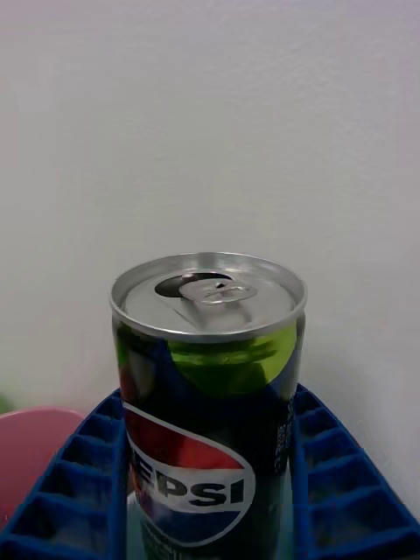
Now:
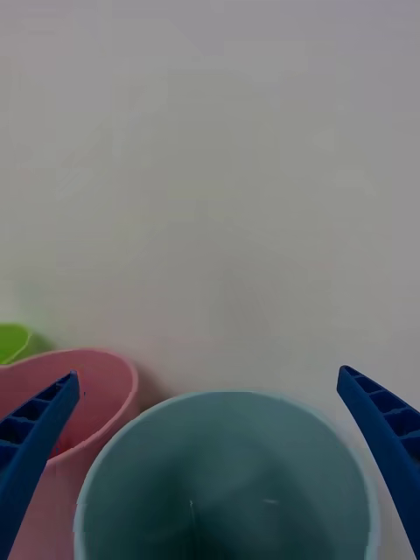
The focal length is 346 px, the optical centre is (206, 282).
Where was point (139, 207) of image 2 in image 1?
[90, 233]
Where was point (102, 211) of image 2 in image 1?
[45, 240]
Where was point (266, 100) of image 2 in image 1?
[244, 83]
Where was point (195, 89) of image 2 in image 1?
[147, 76]
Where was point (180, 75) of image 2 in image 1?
[126, 58]
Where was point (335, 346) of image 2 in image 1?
[355, 393]
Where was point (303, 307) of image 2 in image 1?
[310, 348]
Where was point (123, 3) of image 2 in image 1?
out of view
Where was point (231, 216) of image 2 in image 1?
[209, 239]
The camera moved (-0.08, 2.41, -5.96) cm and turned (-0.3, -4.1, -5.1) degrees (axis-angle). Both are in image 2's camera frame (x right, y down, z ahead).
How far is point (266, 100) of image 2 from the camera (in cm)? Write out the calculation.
Same point in image 1: (244, 83)
Lens distortion: small
Without the rotation = (244, 83) rotated by (0.3, 4.1, 5.1) degrees = (287, 83)
Disparity in x = 287 − 266 = 21 px
Pixels from centre = 287 − 206 = 81 px
Depth = (focal length × move right − pixels from centre × move ahead) / disparity = (346 × (-0.08) − 81 × (-5.96)) / 21 = (-27.68 − (-482.76)) / 21 = 455.08 / 21 = 21.7 cm
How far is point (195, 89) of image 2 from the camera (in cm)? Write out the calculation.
Same point in image 1: (147, 76)
Lens distortion: small
Without the rotation = (147, 76) rotated by (0.3, 4.1, 5.1) degrees = (190, 72)
Disparity in y = 72 − 89 = -17 px
Pixels from centre = 72 − 282 = -210 px
Depth = (focal length × move down − pixels from centre × move ahead) / disparity = (346 × 2.41 − (-210) × (-5.96)) / (-17) = (833.86 − 1251.6) / (-17) = -417.74 / (-17) = 24.6 cm
